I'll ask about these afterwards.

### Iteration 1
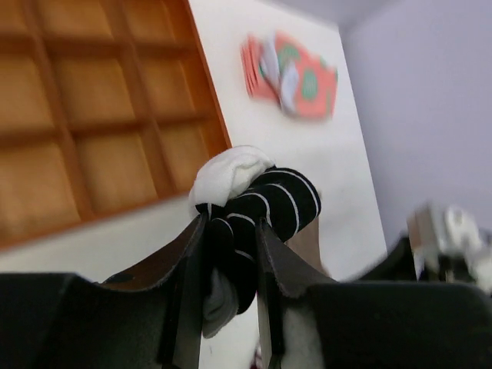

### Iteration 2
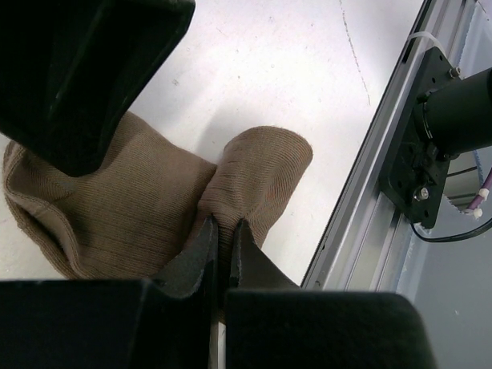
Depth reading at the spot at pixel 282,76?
22.8 cm
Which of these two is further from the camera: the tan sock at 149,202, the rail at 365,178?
The rail
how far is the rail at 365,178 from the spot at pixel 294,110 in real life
8.1 cm
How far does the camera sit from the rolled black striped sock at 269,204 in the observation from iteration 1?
14.2 cm
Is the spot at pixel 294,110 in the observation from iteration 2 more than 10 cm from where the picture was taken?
Yes
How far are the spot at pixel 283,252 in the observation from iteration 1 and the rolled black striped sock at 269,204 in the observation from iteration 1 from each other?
4.8 cm
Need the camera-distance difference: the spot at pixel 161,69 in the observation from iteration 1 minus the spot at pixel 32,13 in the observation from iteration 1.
7.8 cm
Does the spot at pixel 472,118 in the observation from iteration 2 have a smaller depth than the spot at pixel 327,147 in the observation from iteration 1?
Yes
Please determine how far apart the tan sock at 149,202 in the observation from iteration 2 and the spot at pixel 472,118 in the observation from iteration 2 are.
25.9 cm
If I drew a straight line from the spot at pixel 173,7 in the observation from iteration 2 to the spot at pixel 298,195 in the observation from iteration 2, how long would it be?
15.3 cm
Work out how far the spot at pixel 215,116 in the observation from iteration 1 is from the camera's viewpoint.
36.7 cm
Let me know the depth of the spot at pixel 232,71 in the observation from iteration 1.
45.6 cm
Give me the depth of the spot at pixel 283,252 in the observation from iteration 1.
9.6 cm
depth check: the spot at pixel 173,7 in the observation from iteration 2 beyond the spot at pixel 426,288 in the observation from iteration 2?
No
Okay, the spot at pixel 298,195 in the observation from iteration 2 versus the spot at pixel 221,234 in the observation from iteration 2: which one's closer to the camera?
The spot at pixel 221,234 in the observation from iteration 2
